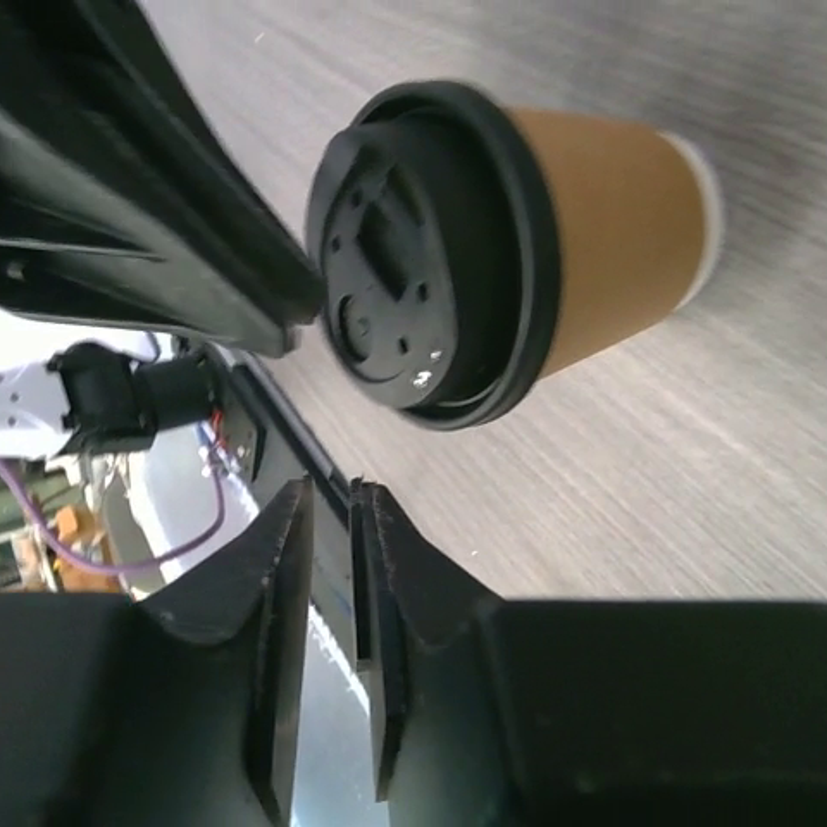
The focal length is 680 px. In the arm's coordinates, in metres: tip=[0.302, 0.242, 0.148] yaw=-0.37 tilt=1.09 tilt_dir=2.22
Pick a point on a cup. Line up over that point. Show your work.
Cup: at (490, 242)
Where the gripper would land: (695, 386)
Gap right in the image ≈ 0.002 m
Gap up in the image ≈ 0.052 m
Image right, in the arm's axes = (cos(yaw), sin(yaw)) = (cos(-0.37), sin(-0.37)) = (0.932, -0.362)
Image up, in the arm's axes = (-sin(yaw), cos(yaw)) = (0.362, 0.932)
Move = gap right × image right + gap up × image up = 0.002 × (0.932, -0.362) + 0.052 × (0.362, 0.932) = (0.021, 0.048) m
Goal = tip + move = (0.302, 0.242) + (0.021, 0.048) = (0.323, 0.290) m
Distance to move = √(0.021² + 0.048²) = 0.052 m
Already lined up (within 0.02 m)? 0.052 ≥ 0.02, so no
